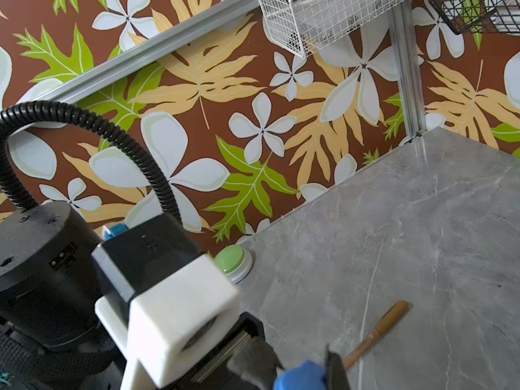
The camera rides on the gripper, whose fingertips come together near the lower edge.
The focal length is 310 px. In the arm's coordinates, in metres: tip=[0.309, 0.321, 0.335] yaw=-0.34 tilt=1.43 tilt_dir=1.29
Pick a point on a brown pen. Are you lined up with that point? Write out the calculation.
Brown pen: at (375, 334)
Where the gripper would land if it went straight down: below the image
Gap right in the image ≈ 0.009 m
Gap up in the image ≈ 0.198 m
Image right, in the arm's axes = (cos(yaw), sin(yaw)) = (cos(-0.34), sin(-0.34)) = (0.943, -0.333)
Image up, in the arm's axes = (-sin(yaw), cos(yaw)) = (0.333, 0.943)
Move = gap right × image right + gap up × image up = 0.009 × (0.943, -0.333) + 0.198 × (0.333, 0.943) = (0.074, 0.184) m
Target = tip + move = (0.309, 0.321) + (0.074, 0.184) = (0.383, 0.505) m
Distance to move = √(0.074² + 0.184²) = 0.198 m
Lined up (within 0.02 m)? 0.198 ≥ 0.02, so no
